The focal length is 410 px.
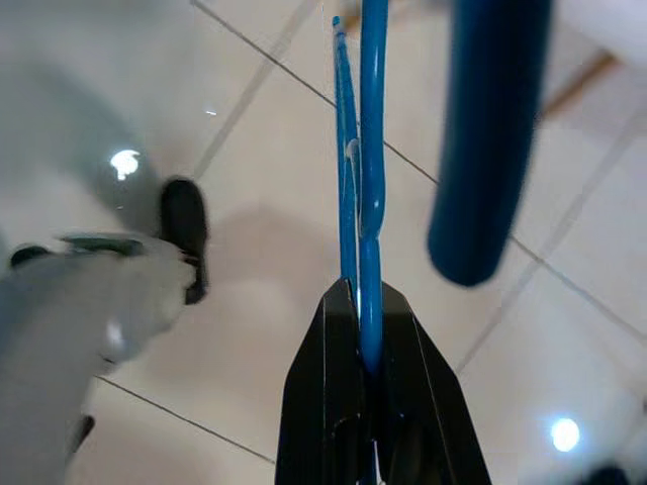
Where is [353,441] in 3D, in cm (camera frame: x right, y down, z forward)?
(0.4, 3.3, 6.5)

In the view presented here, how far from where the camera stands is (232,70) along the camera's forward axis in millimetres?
577

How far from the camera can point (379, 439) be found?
7.0cm

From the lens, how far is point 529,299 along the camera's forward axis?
29.01 inches

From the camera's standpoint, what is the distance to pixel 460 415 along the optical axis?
0.066 meters

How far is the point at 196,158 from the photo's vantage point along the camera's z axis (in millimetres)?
598

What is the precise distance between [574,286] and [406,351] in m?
0.816

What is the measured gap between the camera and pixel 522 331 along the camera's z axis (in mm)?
749

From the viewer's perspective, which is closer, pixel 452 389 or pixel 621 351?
pixel 452 389

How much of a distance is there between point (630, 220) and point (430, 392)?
871 mm

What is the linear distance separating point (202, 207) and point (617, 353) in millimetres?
823

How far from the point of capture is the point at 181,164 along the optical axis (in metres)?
0.597

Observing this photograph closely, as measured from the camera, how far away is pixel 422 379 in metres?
0.070

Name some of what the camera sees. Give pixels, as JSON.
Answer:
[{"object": "thin blue wire hanger", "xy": [362, 151]}, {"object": "white-tiled floor", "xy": [253, 303]}]

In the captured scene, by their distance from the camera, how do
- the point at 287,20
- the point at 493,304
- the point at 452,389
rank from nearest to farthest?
the point at 452,389 → the point at 287,20 → the point at 493,304

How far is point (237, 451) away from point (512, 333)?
1.737 feet

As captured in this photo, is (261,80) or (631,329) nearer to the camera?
(261,80)

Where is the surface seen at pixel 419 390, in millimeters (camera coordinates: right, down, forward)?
(16, 26, 68)
